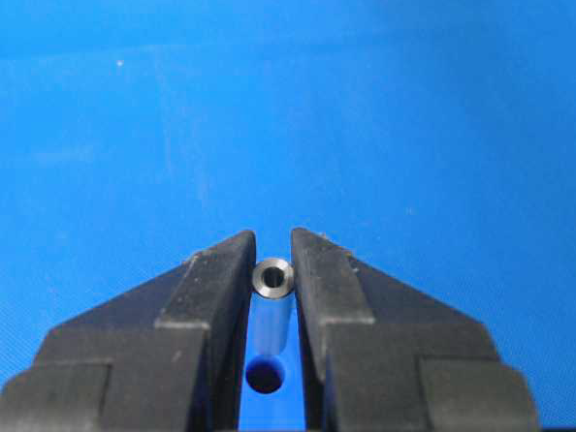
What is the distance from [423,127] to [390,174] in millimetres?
36

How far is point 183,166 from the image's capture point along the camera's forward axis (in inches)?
11.87

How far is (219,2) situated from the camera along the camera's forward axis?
0.36 metres

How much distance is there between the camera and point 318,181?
305 millimetres

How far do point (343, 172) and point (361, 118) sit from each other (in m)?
0.04

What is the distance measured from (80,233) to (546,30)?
11.24 inches

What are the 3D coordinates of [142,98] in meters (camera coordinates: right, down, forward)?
(-0.074, -0.060, 0.319)

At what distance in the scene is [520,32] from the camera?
36.9 cm

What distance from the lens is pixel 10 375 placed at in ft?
0.80

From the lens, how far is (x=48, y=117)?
307 millimetres

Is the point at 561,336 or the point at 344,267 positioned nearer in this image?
the point at 344,267

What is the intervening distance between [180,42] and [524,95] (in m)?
0.19

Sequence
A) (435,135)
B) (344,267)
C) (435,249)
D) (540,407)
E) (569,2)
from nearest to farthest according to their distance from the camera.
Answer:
(344,267)
(540,407)
(435,249)
(435,135)
(569,2)

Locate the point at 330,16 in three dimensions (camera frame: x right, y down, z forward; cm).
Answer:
(2.4, -11.3, 36.0)

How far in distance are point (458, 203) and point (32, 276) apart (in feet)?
0.65

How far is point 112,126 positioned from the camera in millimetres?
309

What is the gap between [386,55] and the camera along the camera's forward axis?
0.35 m

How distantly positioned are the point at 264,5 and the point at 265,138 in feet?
0.31

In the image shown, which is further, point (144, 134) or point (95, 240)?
point (144, 134)

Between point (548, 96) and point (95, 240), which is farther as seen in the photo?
point (548, 96)

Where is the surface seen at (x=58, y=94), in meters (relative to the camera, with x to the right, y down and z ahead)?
(-0.115, -0.061, 0.315)

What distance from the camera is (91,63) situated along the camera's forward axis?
12.87 inches

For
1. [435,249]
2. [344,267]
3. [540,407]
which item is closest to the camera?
[344,267]
